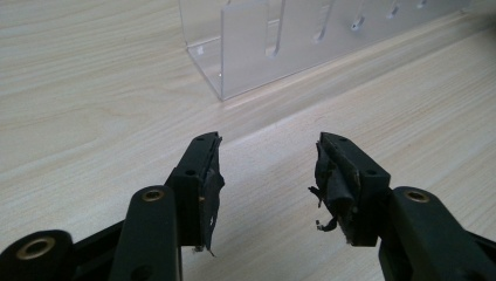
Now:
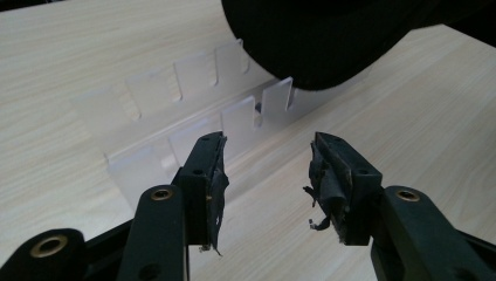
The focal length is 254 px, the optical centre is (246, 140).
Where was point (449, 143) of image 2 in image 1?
out of view
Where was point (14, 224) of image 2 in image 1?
[101, 90]
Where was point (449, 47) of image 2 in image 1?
out of view
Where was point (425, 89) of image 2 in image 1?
out of view
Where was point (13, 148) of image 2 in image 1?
[95, 28]
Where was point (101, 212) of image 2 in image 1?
[183, 93]
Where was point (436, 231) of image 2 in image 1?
on the gripper
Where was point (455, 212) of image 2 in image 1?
out of view
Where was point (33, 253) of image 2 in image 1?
on the gripper
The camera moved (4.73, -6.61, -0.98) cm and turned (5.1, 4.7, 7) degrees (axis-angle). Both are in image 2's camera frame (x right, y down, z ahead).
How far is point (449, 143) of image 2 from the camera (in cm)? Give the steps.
In image 1: out of view, so can't triangulate
Estimated depth ≈ 27.0 cm
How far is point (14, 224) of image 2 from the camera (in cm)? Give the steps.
In image 1: (101, 90)
Lens distortion: small
With the camera's turn undone = (101, 90) rotated by (-5.1, -4.7, -7) degrees = (70, 131)
Parallax in y = 131 - 224 = -93 px
Pixels from centre = 131 - 140 = -9 px
Depth = (focal length * move down - pixels from centre * move ahead) / parallax = (254 * (-6.61) - (-9) * (-0.98)) / (-93) = (-1678.94 - 8.82) / (-93) = -1687.76 / (-93) = 18.1 cm
